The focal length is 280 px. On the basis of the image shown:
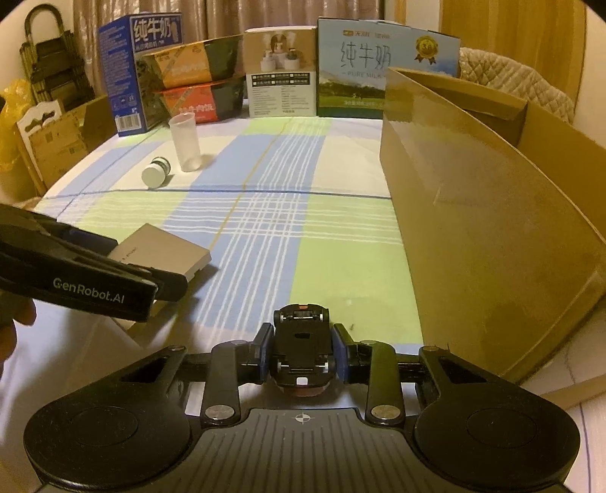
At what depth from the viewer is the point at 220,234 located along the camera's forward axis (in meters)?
0.250

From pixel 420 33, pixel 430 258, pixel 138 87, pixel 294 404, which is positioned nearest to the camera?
pixel 294 404

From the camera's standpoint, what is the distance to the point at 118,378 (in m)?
0.062

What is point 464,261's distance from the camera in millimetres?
112

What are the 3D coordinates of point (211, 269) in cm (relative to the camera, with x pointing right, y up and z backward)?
(-7.3, -0.6, -21.8)

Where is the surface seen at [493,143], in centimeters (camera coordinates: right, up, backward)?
(7.0, 4.4, -8.1)

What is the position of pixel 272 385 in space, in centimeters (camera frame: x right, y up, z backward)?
(-1.7, -6.8, -14.6)

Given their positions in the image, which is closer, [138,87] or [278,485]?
[278,485]

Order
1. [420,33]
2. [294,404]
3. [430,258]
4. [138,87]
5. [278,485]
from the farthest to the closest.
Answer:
[138,87]
[420,33]
[430,258]
[294,404]
[278,485]

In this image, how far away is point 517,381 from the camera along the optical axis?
0.213ft

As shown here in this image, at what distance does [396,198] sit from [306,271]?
120 millimetres

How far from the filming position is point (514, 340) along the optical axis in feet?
0.230

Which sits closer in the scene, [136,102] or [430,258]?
[430,258]

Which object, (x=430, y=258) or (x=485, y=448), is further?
(x=430, y=258)

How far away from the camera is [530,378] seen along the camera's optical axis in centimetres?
6.1

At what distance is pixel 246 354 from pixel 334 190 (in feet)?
0.774

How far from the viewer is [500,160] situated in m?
0.077

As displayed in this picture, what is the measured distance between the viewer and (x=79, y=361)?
15.0cm

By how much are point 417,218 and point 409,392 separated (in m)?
0.119

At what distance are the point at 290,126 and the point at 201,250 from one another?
342 mm

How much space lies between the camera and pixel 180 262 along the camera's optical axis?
0.195 metres

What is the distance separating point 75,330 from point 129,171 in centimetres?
29.7

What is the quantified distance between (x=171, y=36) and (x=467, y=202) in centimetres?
73.8
